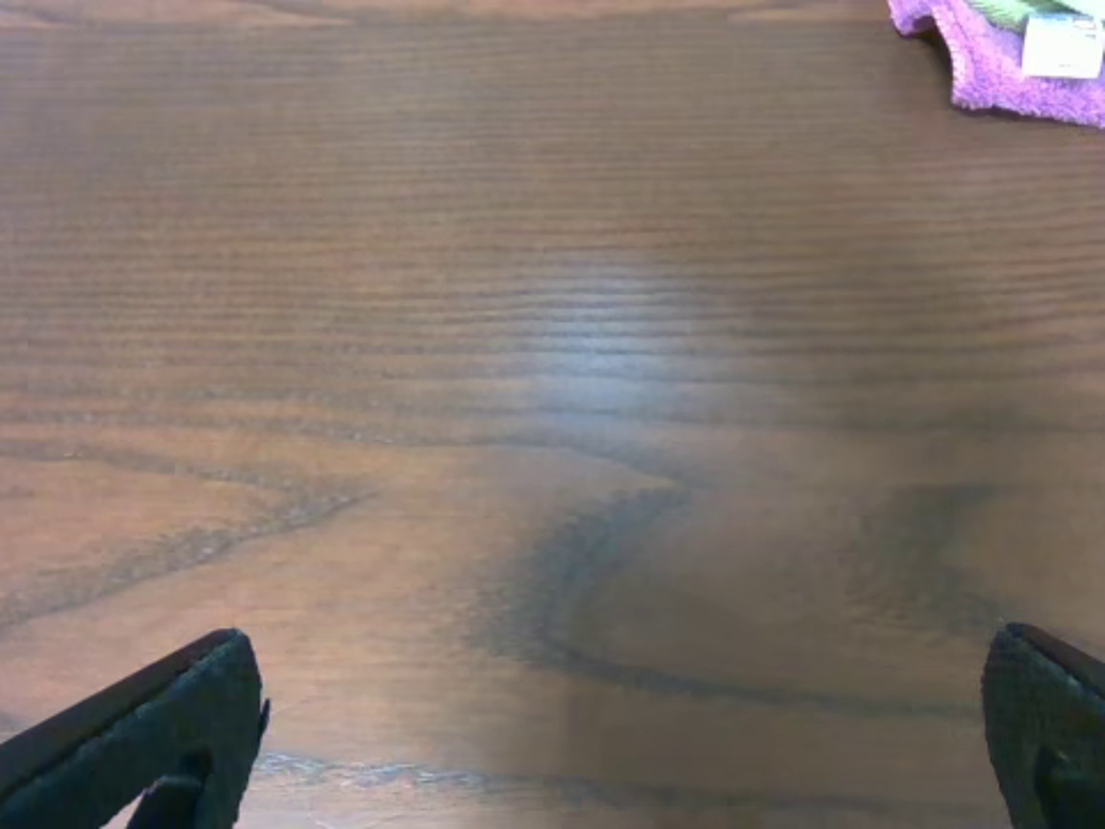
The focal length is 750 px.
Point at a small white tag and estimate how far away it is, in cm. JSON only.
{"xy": [1064, 42], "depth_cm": 22.7}
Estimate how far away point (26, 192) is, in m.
0.236
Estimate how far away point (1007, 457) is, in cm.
19.8
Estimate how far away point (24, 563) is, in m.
0.185
